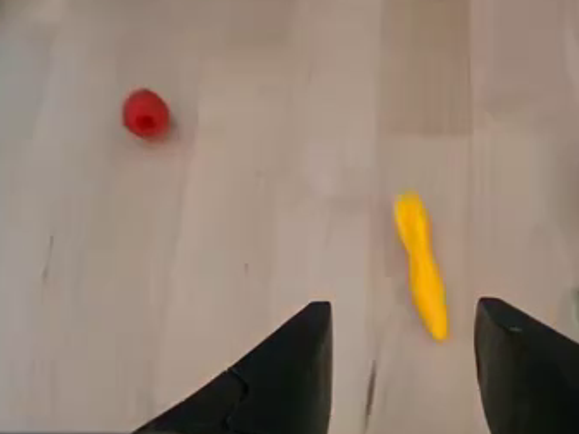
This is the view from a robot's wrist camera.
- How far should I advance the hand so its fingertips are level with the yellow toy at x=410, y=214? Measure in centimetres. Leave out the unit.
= 14.6
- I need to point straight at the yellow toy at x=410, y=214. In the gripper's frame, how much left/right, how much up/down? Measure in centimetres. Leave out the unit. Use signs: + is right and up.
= (2.1, -2.3)
